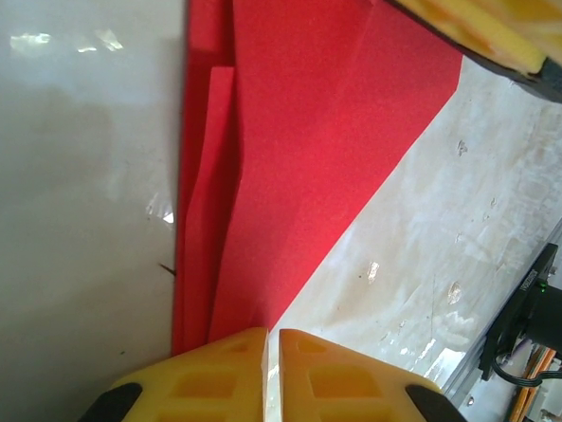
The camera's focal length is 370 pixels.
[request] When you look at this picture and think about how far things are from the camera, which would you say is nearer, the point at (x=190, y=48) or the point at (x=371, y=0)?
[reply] the point at (x=190, y=48)
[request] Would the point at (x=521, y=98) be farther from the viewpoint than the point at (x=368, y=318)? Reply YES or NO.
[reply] YES
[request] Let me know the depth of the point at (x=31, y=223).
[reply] 0.050 m
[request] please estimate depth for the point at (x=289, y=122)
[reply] 0.076 m
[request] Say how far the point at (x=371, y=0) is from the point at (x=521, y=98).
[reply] 0.153 m
